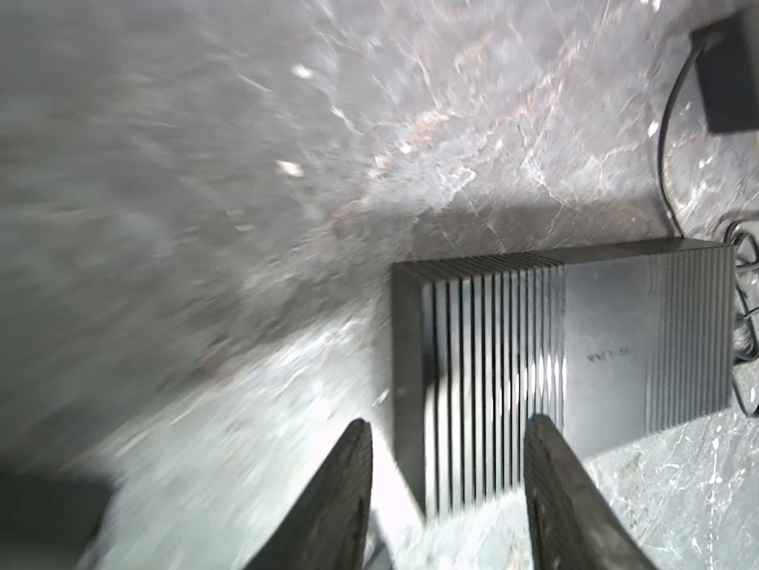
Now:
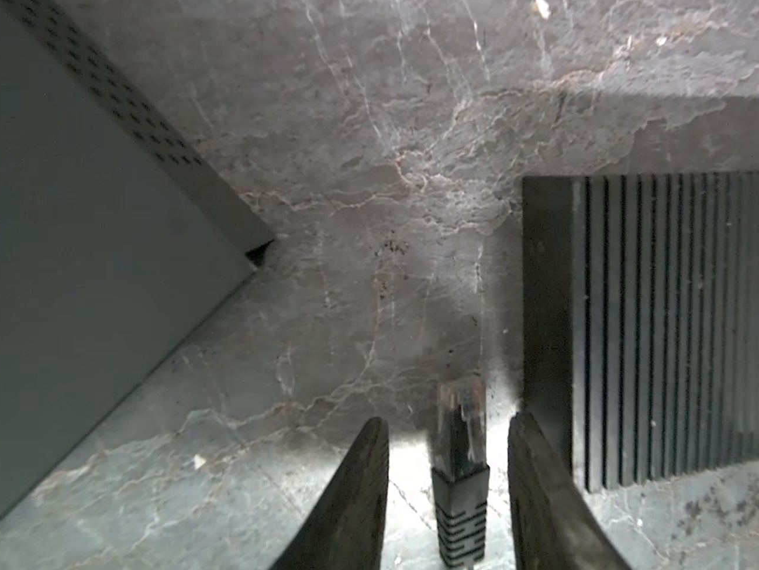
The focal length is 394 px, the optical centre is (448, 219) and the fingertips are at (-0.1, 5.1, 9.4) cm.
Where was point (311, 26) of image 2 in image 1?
[65, 290]
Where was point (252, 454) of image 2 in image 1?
out of view
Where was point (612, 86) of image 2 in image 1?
[378, 203]
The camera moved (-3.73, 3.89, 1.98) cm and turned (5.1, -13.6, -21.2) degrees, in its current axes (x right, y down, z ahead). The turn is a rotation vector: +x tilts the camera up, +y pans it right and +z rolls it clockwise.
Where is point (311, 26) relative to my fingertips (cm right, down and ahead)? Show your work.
Match in image 1: (65, 290)
Lens distortion: small, but non-square pixels can throw off triangulation
Estimated depth ≈ 9.7 cm
Right of the camera ≈ -3.4 cm
Down from the camera ≈ -4.4 cm
From the fingertips = (right, down, depth) - fingertips = (-3.4, -4.4, 9.7) - (-0.1, 5.1, 9.4) = (-3.3, -9.5, 0.3) cm
Would closing now pinch that exact spot? no
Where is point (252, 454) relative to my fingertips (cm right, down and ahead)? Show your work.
Match in image 1: out of view, so can't triangulate
Estimated depth ≈ 10.1 cm
Right of the camera ≈ -5.0 cm
Down from the camera ≈ 5.6 cm
From the fingertips = (right, down, depth) - fingertips = (-5.0, 5.6, 10.1) - (-0.1, 5.1, 9.4) = (-4.9, 0.5, 0.7) cm
Would closing now pinch that exact spot? maybe
